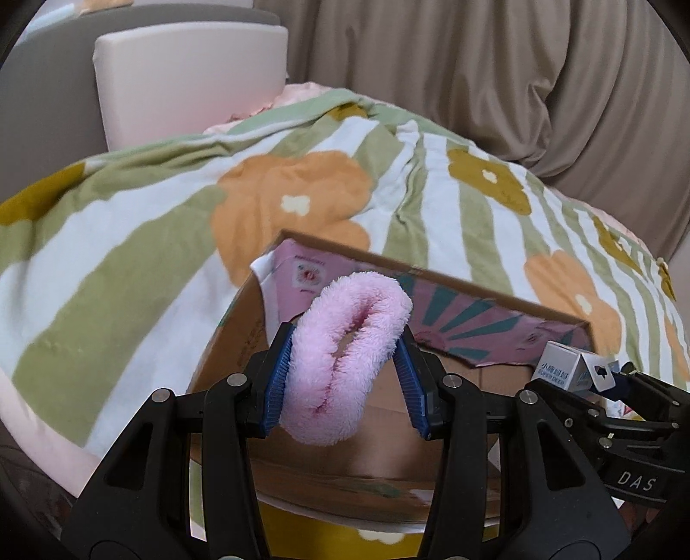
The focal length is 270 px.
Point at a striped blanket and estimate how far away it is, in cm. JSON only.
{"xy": [128, 253], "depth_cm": 17.2}
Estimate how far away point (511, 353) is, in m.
0.225
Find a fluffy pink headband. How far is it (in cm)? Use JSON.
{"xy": [327, 390], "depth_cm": 8.9}
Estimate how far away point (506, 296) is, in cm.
18.8
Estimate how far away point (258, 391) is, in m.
0.072
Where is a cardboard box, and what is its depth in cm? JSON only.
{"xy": [379, 475], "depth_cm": 16.6}
